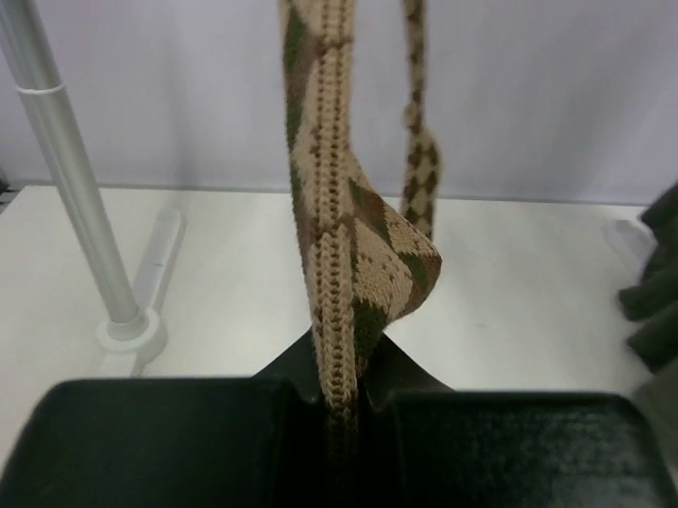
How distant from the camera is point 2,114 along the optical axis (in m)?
0.535

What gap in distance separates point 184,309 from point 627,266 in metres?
0.570

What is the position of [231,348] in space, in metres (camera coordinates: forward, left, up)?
(0.410, 0.112, -0.093)

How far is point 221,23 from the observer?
1.588 ft

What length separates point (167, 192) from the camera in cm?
58.8

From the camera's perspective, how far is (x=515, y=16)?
49.6 centimetres

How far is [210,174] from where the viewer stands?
24.16 inches

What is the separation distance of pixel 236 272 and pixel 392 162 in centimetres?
28.8

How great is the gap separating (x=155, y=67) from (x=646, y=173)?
29.40 inches

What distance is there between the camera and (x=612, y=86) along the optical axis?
561 mm

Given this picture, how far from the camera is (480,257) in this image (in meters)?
0.547

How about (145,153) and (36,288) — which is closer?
(36,288)

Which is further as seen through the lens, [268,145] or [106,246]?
[268,145]

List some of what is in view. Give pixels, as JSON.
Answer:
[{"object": "argyle sock", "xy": [337, 243]}]

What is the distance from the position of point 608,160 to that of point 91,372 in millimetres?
743

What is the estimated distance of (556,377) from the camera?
41.9 centimetres

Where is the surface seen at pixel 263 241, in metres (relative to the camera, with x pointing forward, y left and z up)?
(0.531, 0.104, 0.017)

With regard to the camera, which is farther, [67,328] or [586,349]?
[586,349]
